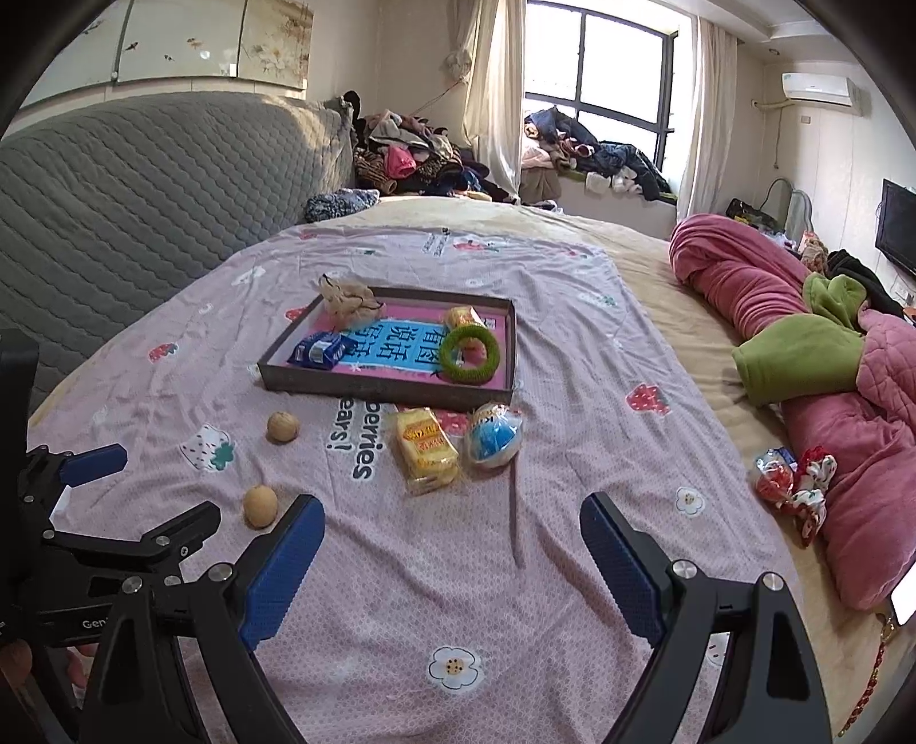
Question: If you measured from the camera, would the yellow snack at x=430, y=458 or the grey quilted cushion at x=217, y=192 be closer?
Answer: the yellow snack

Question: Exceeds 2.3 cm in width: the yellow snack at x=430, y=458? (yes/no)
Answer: yes

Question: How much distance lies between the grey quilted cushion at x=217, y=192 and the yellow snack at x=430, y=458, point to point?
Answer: 39.8 in

